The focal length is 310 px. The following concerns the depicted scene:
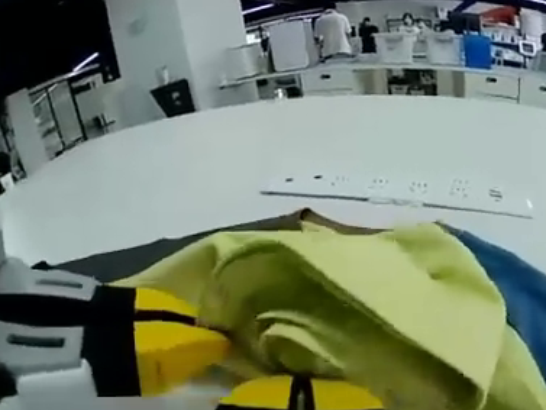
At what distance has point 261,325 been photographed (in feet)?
0.389

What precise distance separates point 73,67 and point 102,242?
6625 millimetres

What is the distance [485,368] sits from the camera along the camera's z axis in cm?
7.7

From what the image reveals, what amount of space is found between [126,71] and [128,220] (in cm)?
296.9

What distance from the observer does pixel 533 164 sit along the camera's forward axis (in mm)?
299

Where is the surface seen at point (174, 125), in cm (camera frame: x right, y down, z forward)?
(-33.6, -27.6, 98.2)

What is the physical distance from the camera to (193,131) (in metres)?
0.795

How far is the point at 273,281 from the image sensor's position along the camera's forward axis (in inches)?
4.76

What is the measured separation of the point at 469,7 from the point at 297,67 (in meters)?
5.018

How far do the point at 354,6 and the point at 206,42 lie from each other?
443.1 centimetres

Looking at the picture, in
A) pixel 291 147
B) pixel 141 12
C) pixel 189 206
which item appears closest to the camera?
pixel 189 206

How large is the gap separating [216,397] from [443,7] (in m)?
6.754

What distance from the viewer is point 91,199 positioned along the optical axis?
499 mm

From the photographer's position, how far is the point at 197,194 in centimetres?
38.9

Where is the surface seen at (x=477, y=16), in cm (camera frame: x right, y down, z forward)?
(337.5, -339.0, 363.8)

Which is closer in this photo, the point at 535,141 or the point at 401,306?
the point at 401,306

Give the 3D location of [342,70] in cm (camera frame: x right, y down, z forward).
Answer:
(46.6, -95.1, 194.8)

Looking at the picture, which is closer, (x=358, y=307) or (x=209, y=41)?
(x=358, y=307)

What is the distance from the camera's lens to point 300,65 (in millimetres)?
2108

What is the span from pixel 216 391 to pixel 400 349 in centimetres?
10.3

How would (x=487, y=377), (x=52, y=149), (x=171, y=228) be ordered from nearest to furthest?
(x=487, y=377) → (x=171, y=228) → (x=52, y=149)

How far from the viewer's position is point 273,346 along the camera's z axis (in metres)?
0.112

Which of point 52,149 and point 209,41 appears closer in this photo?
point 209,41
